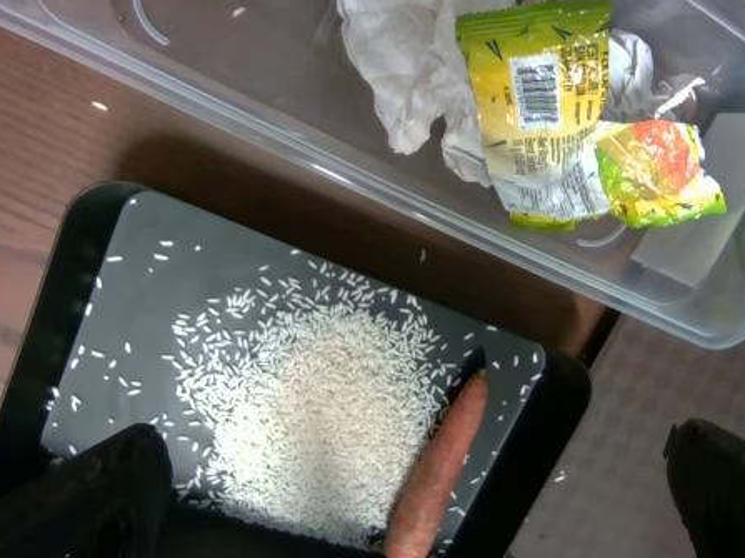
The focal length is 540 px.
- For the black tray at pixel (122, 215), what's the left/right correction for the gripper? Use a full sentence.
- The left-right offset of the black tray with respect to the end effector is 14.3 cm to the left.
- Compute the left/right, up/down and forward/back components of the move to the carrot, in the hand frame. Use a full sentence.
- The TCP reaches the carrot after a tool-frame translation of 1.2 cm to the right, 17.7 cm down and 15.3 cm forward.
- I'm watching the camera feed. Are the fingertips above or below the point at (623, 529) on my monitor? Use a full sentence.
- In the photo, the fingertips are above the point at (623, 529).
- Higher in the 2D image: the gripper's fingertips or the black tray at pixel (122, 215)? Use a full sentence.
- The black tray at pixel (122, 215) is higher in the 2D image.
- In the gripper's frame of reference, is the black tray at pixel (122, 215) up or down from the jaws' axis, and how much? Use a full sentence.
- The gripper's vertical error to the black tray at pixel (122, 215), expressed in its own frame, is 2.5 cm down.
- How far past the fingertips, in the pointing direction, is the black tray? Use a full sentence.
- The fingertips would draw even with the black tray after a forward move of 17.7 cm.
